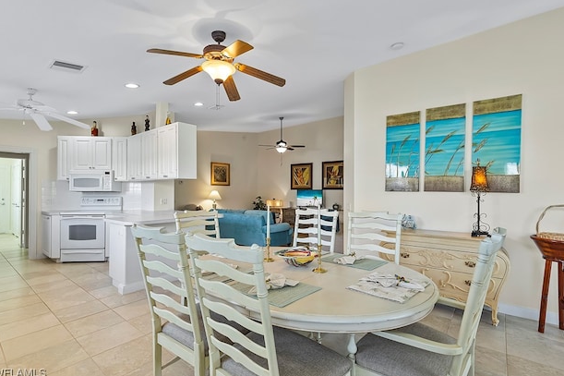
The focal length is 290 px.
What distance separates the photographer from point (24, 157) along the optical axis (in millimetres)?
5794

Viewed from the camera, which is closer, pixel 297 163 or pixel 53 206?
pixel 53 206

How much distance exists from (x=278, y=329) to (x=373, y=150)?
2.70 meters

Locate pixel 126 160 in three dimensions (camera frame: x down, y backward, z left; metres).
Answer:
(-0.51, -5.42, 2.87)

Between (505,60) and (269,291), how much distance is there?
3.22 m

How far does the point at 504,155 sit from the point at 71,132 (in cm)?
707

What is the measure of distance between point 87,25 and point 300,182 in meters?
5.72

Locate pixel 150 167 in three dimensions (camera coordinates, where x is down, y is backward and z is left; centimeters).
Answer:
(-34, -484, 217)

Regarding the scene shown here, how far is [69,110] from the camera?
5198 millimetres

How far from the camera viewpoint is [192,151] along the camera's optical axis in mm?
4562

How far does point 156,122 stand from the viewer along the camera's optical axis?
16.4ft

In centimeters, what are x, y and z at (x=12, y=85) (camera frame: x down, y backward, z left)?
(-139, -394, 366)

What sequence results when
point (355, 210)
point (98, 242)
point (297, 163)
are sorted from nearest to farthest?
point (355, 210) → point (98, 242) → point (297, 163)

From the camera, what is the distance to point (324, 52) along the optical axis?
327cm

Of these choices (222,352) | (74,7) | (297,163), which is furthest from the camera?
(297,163)

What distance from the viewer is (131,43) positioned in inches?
116

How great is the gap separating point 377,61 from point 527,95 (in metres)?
1.54

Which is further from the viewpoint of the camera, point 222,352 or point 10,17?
point 10,17

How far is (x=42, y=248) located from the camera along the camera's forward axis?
5.56m

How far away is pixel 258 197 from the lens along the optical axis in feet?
28.2

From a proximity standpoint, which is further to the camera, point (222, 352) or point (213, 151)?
point (213, 151)

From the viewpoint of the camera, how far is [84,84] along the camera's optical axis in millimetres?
3979

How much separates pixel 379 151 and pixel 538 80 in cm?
160
